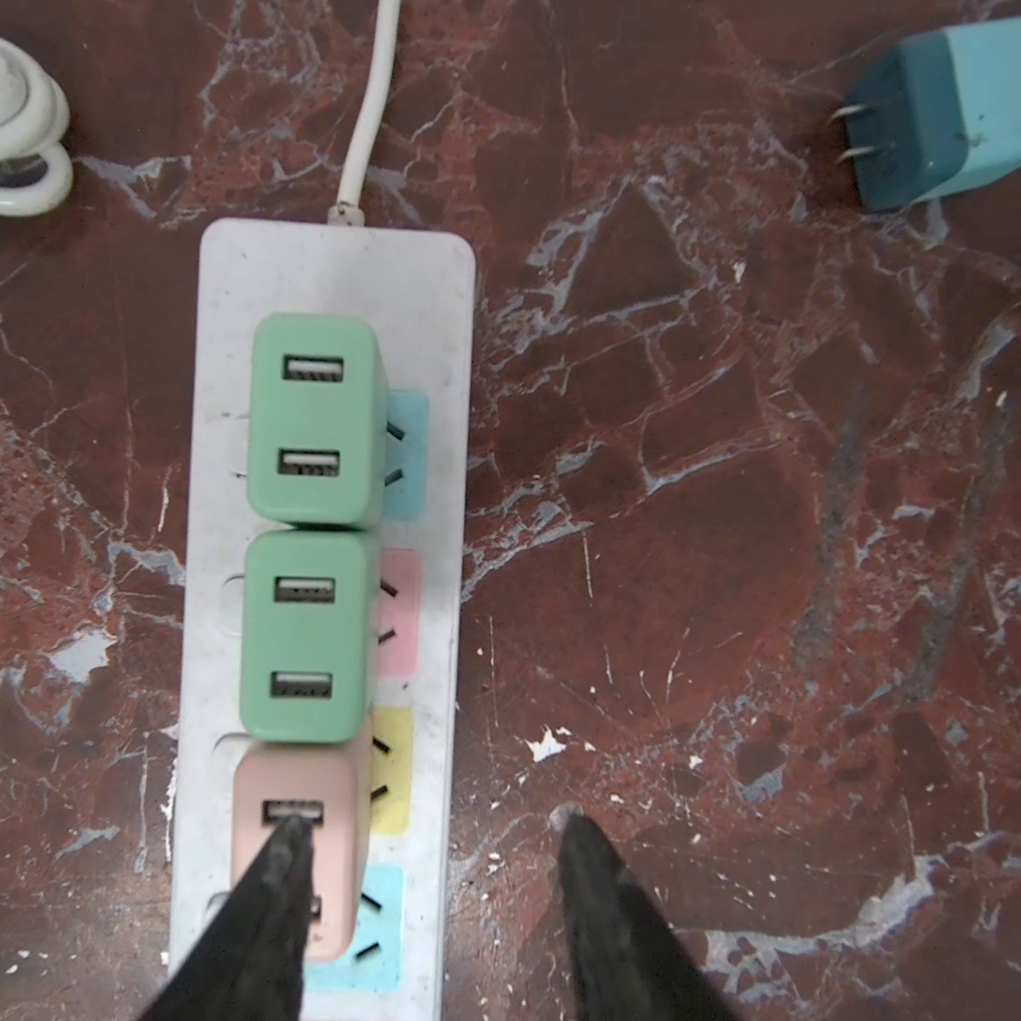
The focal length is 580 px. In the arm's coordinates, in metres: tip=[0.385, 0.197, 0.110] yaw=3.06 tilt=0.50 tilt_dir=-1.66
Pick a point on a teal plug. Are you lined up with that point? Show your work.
Teal plug: pixel (946, 115)
Spot straight below the gripper: (420, 710)
Offset right in the image ≈ 0.159 m
Offset up in the image ≈ 0.166 m
Image right, in the arm's axes = (cos(yaw), sin(yaw)) = (cos(3.06), sin(3.06)) = (-0.997, 0.082)
Image up, in the arm's axes = (-sin(yaw), cos(yaw)) = (-0.082, -0.997)
Move = offset right × image right + offset up × image up = 0.159 × (-0.997, 0.082) + 0.166 × (-0.082, -0.997) = (-0.172, -0.152) m
New position = tip + move = (0.385, 0.197) + (-0.172, -0.152) = (0.213, 0.045) m
Distance to move = √((-0.172)² + (-0.152)²) = 0.230 m
Lined up (within 0.02 m)? 0.230 ≥ 0.02, so no
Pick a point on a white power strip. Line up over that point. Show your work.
White power strip: pixel (396, 278)
Spot straight below the gripper: (420, 710)
Offset right in the image ≈ -0.007 m
Offset up in the image ≈ 0.115 m
Image right, in the arm's axes = (cos(yaw), sin(yaw)) = (cos(3.06), sin(3.06)) = (-0.997, 0.082)
Image up, in the arm's axes = (-sin(yaw), cos(yaw)) = (-0.082, -0.997)
Move = offset right × image right + offset up × image up = -0.007 × (-0.997, 0.082) + 0.115 × (-0.082, -0.997) = (-0.002, -0.115) m
New position = tip + move = (0.385, 0.197) + (-0.002, -0.115) = (0.383, 0.082) m
Distance to move = √((-0.002)² + (-0.115)²) = 0.115 m
Lined up before the move (within 0.02 m)? 0.115 ≥ 0.02, so no
